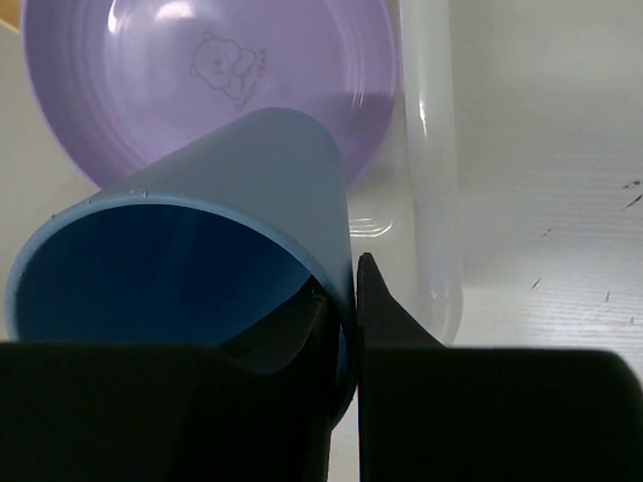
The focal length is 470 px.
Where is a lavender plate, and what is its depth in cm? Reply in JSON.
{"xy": [170, 27], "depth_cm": 25.7}
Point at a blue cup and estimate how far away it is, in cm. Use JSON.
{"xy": [188, 251], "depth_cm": 17.6}
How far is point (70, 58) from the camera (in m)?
0.251
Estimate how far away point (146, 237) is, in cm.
15.8
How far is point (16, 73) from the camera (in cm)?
30.4
